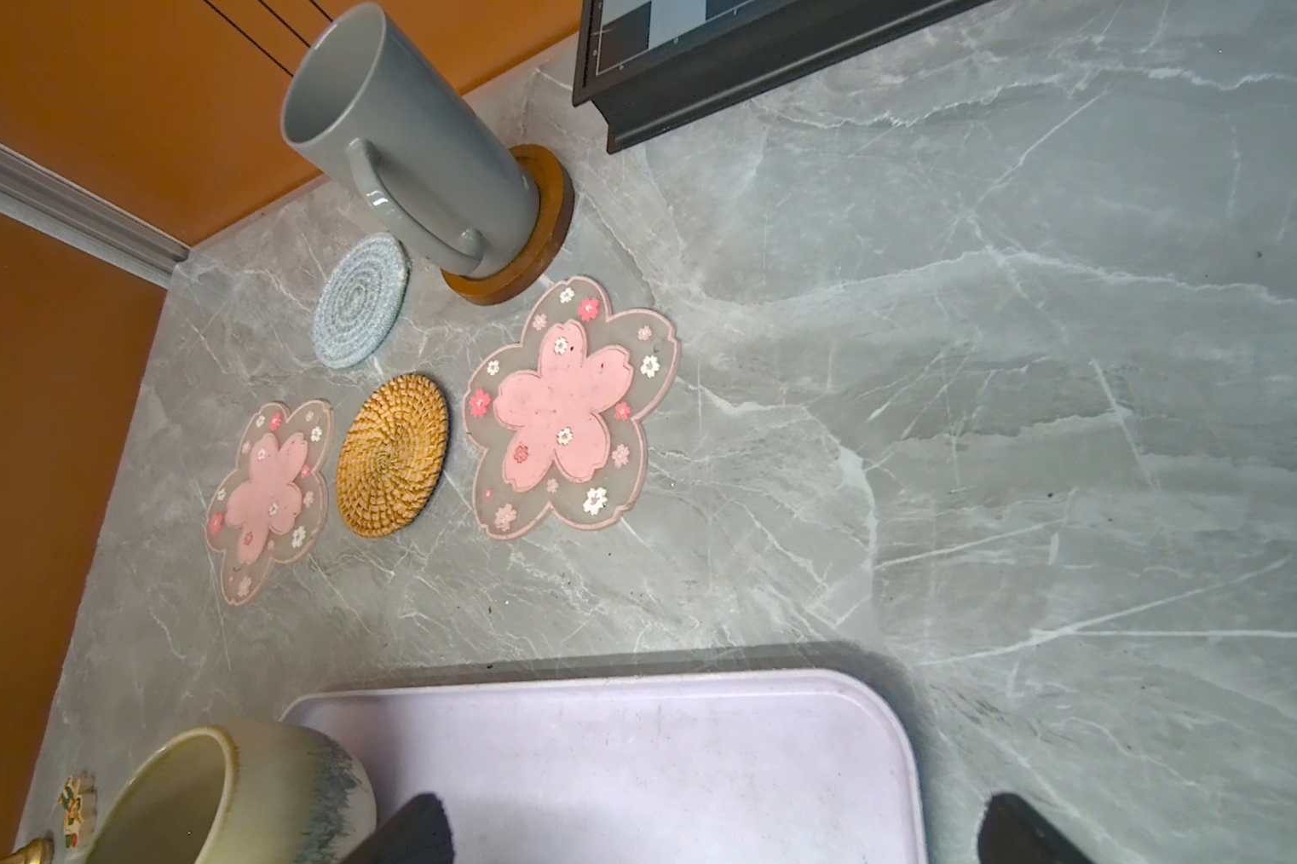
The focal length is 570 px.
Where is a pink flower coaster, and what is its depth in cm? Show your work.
Position in the image: (564, 392)
Endpoints: (526, 532), (599, 287)
Span in pixels = √((599 - 526)² + (532 - 287)²) = 256 px
Physical span ≈ 14.2 cm
Distance from the camera = focal length · physical span / span in pixels = 570 · 14.2 / 256 = 31.6 cm
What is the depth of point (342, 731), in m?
0.345
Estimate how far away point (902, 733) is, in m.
0.207
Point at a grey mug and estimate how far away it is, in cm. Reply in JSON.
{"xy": [377, 118], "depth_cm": 28.2}
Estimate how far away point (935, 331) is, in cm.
25.3
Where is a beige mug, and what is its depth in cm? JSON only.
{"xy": [246, 807], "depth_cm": 23.7}
